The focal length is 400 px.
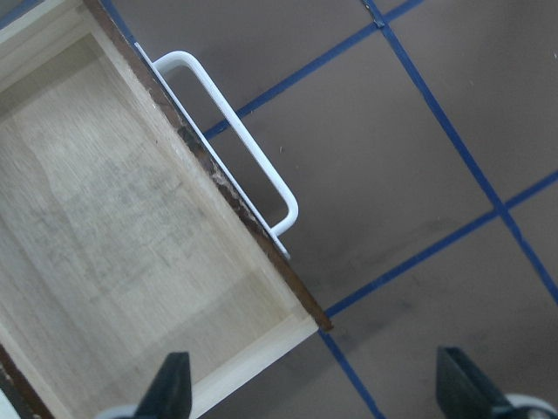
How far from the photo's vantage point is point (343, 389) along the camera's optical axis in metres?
0.462

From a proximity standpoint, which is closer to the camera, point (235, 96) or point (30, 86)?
point (30, 86)

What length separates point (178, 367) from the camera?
0.430 ft

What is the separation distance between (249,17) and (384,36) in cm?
14.9

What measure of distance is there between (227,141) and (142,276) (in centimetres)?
18.1

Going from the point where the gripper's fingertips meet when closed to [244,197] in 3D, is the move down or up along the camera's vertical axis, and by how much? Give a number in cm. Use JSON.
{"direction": "up", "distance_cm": 6.7}

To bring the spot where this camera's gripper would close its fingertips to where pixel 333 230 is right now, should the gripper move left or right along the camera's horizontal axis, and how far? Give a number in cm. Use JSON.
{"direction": "right", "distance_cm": 4.4}

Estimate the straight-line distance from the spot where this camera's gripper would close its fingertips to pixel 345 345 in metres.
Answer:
0.320

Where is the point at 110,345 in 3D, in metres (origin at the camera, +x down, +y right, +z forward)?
(0.118, -0.148, 0.343)

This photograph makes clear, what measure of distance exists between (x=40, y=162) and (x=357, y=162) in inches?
12.04

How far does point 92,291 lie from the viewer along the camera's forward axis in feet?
1.125

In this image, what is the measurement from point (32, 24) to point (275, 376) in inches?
16.21

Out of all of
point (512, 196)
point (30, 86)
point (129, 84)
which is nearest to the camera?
point (129, 84)

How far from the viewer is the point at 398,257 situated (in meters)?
0.449

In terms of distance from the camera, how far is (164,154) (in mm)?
347

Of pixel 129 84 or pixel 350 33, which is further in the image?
pixel 350 33

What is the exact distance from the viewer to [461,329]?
1.475 feet

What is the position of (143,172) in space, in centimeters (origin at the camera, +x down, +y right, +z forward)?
(-3.0, -12.1, 34.6)

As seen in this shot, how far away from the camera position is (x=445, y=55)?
1.422 feet

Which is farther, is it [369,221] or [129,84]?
[369,221]

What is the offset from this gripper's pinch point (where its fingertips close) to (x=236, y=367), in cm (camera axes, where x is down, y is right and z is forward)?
(6.8, -4.9, 16.1)

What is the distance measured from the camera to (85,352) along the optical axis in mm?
343

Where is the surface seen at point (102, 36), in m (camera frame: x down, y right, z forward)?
(-0.130, -0.139, 0.306)

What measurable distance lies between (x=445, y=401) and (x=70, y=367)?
1.056 ft

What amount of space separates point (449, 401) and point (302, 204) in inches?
12.85

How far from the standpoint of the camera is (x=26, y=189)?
341 mm

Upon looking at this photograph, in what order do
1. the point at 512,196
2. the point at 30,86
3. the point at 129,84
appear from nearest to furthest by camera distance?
the point at 129,84
the point at 30,86
the point at 512,196
